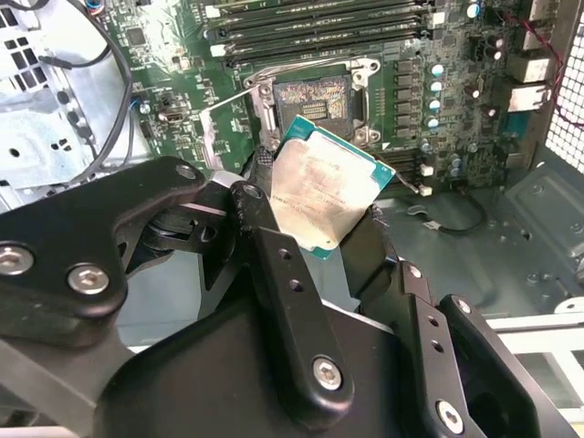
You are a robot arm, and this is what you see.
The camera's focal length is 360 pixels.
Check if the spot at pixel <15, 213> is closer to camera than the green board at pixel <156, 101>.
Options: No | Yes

Yes

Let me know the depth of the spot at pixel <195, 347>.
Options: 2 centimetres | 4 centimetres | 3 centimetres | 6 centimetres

6 centimetres

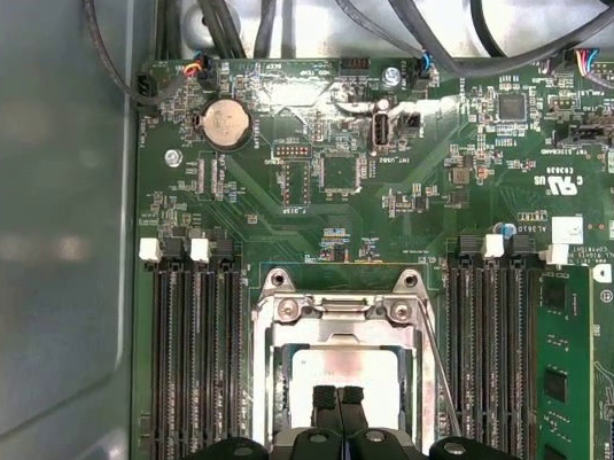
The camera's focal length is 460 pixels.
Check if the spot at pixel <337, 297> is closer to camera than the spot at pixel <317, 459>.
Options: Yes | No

No

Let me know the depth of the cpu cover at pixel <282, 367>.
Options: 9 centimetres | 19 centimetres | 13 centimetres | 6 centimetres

19 centimetres

